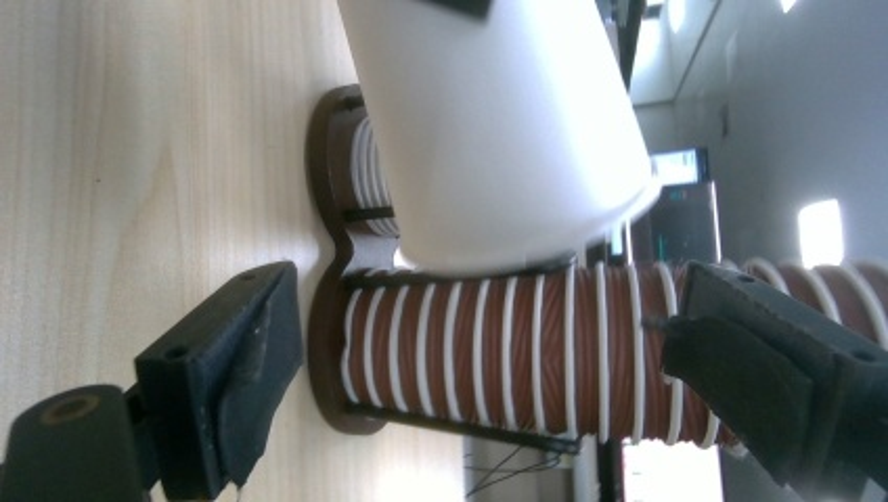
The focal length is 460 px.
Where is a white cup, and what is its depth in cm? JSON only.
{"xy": [493, 126], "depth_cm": 10.2}
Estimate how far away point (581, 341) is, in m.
0.195
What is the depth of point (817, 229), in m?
2.091
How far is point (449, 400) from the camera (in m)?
0.212
